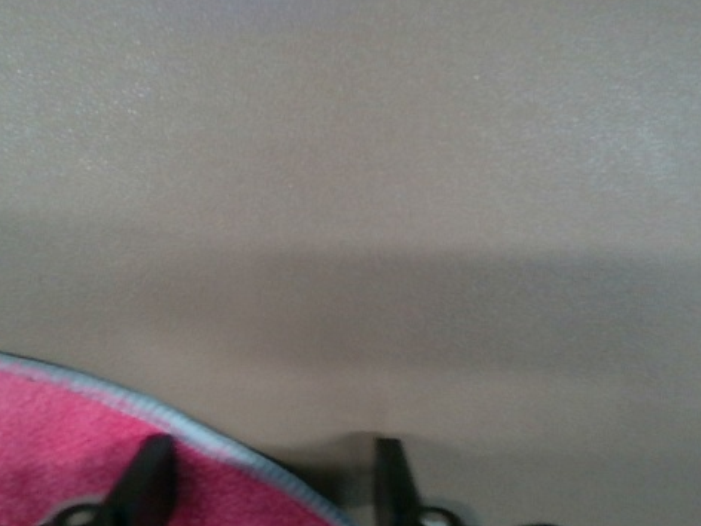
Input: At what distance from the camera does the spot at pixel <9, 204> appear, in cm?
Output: 13.4 centimetres
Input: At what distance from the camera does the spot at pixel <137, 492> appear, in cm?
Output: 12.6 centimetres
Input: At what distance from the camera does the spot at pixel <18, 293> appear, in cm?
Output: 13.6 centimetres
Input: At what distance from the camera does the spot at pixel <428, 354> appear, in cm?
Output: 14.9 centimetres
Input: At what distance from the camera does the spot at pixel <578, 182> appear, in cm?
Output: 14.9 centimetres
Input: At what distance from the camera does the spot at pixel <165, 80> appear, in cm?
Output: 13.6 centimetres
